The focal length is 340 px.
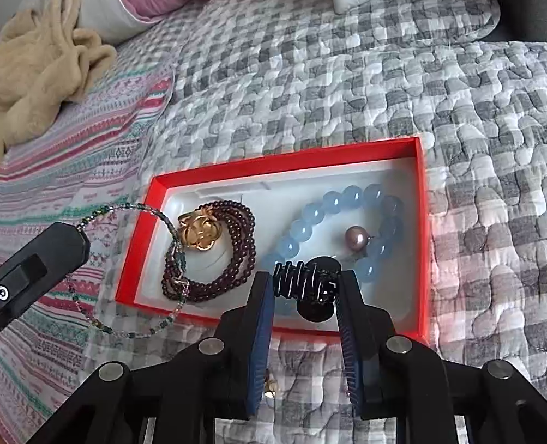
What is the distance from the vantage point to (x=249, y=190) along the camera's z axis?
207mm

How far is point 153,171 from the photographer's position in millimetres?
337

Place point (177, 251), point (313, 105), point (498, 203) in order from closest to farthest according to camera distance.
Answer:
point (498, 203) < point (177, 251) < point (313, 105)

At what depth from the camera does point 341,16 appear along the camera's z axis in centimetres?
33.4

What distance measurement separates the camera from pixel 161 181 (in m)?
0.23

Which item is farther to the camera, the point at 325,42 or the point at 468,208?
the point at 325,42

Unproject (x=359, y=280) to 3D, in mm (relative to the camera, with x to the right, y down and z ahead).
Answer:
(38, 27, 146)

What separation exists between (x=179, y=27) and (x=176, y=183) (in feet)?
2.08

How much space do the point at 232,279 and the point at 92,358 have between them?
0.20 meters

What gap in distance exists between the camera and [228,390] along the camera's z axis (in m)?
0.07

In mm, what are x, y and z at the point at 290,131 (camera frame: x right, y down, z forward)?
(14, -74, 268)

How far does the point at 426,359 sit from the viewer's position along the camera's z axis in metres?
0.07

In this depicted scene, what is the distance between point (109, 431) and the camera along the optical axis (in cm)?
5.2

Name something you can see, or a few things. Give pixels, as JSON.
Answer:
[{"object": "red box", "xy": [418, 232]}, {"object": "green bead strand", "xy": [126, 210]}]

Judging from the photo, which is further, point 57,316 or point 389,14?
point 57,316

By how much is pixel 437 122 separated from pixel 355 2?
8.86 inches

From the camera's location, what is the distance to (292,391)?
177 mm

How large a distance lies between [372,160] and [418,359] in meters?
0.12
